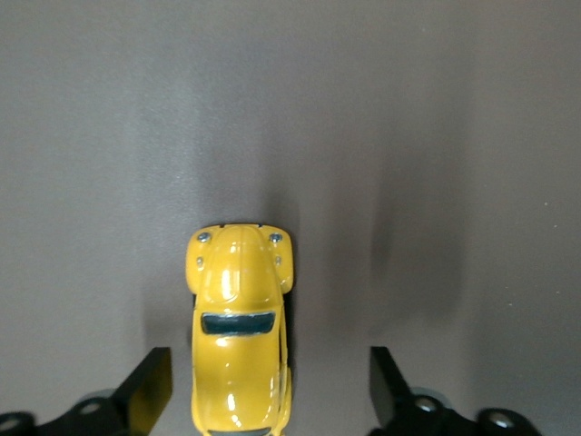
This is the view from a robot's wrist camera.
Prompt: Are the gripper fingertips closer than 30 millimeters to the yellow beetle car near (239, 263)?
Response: Nope.

